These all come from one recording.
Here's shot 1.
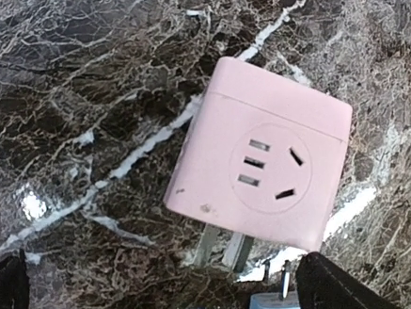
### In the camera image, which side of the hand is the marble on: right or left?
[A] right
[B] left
B

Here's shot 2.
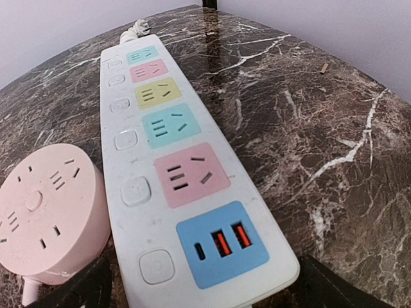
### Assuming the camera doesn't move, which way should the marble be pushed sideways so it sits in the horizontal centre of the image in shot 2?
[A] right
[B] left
B

